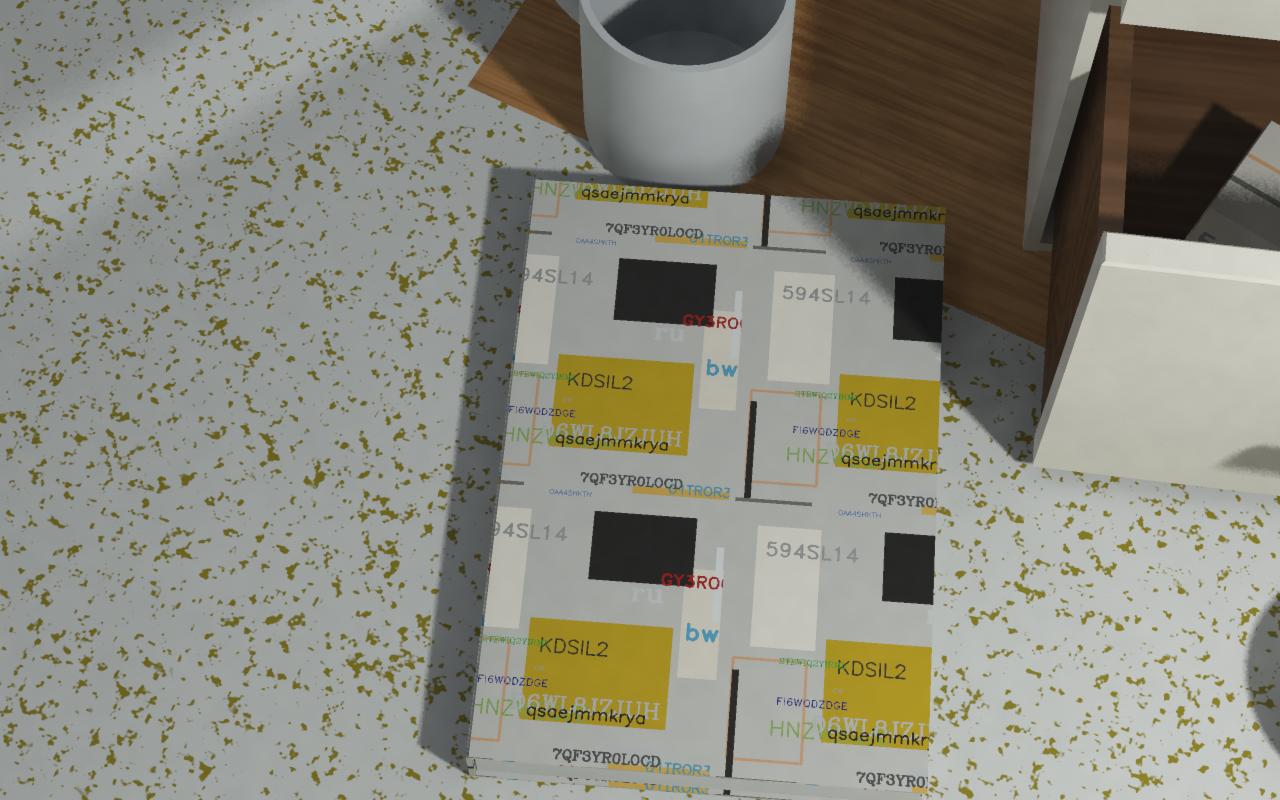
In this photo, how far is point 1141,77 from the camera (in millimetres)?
945

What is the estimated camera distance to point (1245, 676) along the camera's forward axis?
84.7cm

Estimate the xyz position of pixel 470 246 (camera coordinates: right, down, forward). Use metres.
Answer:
(-0.064, -0.058, 0.923)

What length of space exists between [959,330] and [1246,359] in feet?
0.482

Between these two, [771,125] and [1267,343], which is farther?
[771,125]

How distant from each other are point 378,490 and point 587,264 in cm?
11.3

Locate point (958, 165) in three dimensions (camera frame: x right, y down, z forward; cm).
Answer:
(12.3, -9.0, 93.8)

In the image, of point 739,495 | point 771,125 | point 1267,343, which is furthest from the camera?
point 771,125

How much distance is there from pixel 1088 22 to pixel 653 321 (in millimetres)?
195

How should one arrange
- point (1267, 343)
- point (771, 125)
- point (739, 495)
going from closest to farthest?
1. point (1267, 343)
2. point (739, 495)
3. point (771, 125)

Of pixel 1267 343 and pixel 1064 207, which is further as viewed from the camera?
pixel 1064 207

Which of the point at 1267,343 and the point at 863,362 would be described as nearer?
the point at 1267,343

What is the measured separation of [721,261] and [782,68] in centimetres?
7.4

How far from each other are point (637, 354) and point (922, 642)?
0.147 metres

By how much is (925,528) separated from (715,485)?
0.075 metres

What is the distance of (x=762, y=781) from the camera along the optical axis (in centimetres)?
81.7

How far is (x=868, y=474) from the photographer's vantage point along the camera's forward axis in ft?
2.814

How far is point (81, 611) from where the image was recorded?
0.859 metres

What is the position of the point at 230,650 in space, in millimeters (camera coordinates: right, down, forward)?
(-143, 88, 853)

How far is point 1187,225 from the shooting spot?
3.004 feet

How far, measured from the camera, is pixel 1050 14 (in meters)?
0.921

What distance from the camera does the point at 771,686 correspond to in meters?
0.824

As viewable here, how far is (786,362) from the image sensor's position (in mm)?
877
